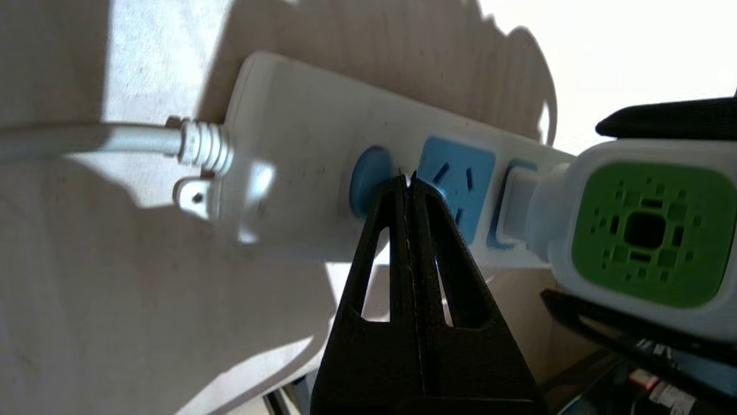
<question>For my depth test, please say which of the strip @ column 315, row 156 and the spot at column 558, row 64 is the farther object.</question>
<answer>the spot at column 558, row 64</answer>
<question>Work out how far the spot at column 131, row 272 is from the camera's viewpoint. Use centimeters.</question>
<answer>11.1 cm</answer>
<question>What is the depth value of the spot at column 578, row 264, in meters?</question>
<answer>0.123 m</answer>
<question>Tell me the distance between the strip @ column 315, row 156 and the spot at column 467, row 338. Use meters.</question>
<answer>0.072 m</answer>
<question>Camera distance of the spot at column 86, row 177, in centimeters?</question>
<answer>9.8 cm</answer>
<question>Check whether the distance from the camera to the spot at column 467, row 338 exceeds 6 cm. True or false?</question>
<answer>true</answer>
